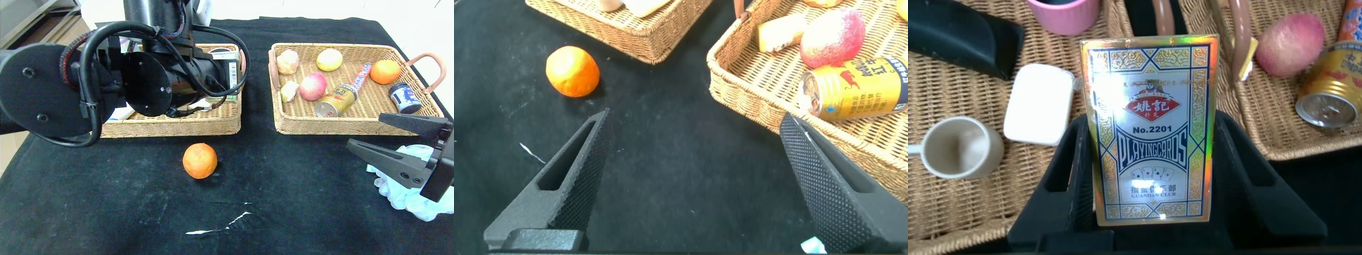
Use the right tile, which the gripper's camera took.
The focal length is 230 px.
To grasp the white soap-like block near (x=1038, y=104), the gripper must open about 6.0 cm.
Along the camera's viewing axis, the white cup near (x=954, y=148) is 22.9 cm out.
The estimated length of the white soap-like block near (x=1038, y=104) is 8.4 cm.
